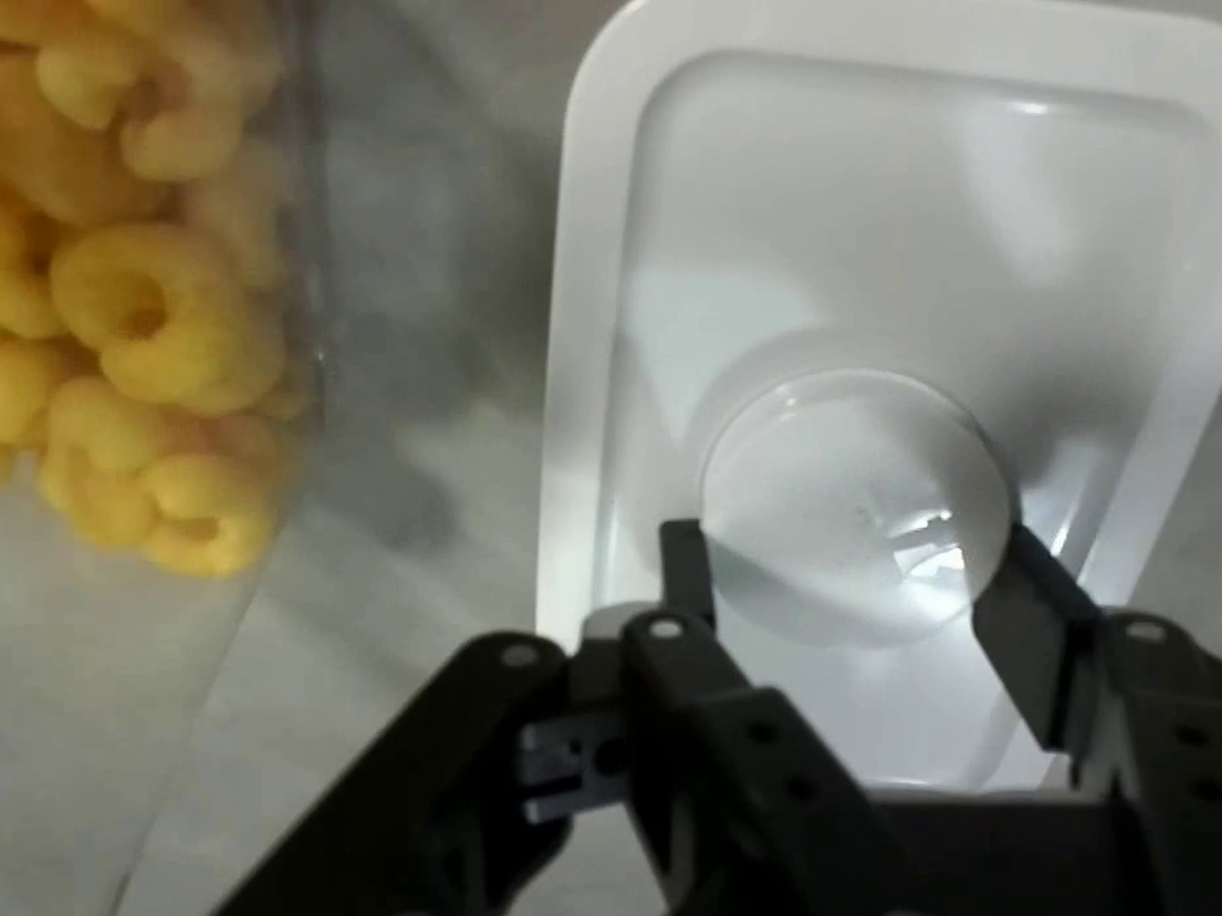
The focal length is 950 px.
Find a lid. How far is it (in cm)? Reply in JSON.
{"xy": [923, 219], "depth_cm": 13.8}
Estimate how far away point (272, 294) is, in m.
0.210
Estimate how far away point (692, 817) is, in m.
0.100
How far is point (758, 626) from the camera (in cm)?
16.3
